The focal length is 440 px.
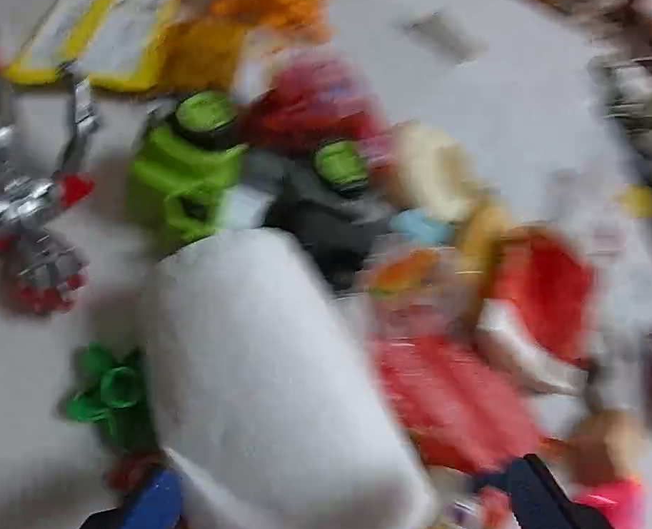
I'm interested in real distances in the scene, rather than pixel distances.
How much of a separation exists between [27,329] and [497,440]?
0.20 metres

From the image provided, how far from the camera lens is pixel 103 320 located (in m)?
0.14

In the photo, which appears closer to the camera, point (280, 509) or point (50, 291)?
point (280, 509)

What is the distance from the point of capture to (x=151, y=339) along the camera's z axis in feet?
0.40

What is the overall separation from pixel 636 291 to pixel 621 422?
0.16 metres

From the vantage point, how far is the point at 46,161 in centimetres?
15.4

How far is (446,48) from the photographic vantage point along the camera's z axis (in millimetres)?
314

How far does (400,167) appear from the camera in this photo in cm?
21.3

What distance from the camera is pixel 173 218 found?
0.14 metres

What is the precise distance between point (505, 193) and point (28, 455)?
283 millimetres

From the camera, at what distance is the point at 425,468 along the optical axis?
165 millimetres

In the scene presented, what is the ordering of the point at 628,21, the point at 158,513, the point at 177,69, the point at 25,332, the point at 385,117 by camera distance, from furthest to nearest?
the point at 628,21 → the point at 385,117 → the point at 177,69 → the point at 25,332 → the point at 158,513

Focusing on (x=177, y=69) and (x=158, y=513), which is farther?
(x=177, y=69)

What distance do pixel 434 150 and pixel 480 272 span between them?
73 millimetres

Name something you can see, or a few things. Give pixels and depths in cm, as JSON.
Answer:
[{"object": "white paper roll", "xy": [268, 395], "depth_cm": 11.0}]

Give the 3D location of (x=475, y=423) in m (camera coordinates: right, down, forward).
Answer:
(0.065, 0.067, 0.174)

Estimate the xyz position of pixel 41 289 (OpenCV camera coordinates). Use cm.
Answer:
(-10.1, 0.4, 13.3)

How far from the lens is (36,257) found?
0.437 feet
